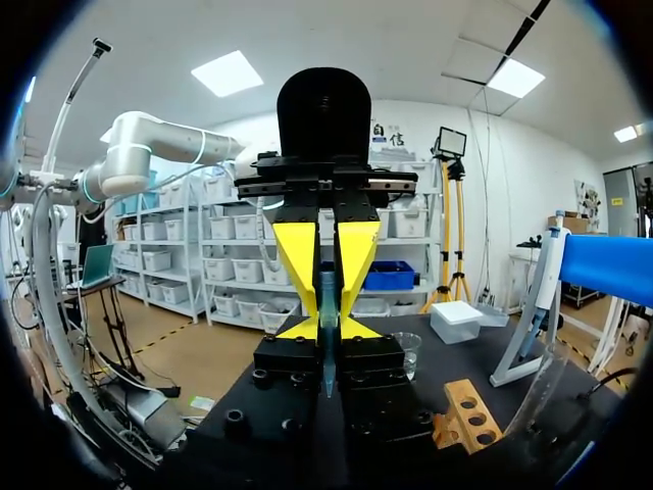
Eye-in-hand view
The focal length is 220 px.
Query: I'd like to know which is nearer the camera: the point at x=398, y=151 or the point at x=470, y=328.
Result: The point at x=470, y=328.
Query: Looking at this photo, what's the depth of the point at x=488, y=293, in m? Roughly is fine.
Result: ~2.0 meters.
Query: How far do you reckon the point at x=470, y=328 is from the point at x=398, y=151, in m? Roughly is fine.
Result: ~2.2 meters.
Query: What is the distance between the camera and the point at x=478, y=151, in m? Roughly is fine.
Result: ~2.0 meters.
Query: What's the z-distance of the point at x=502, y=215 from the camera, in m? Roughly is fine.
Result: ~2.0 meters.
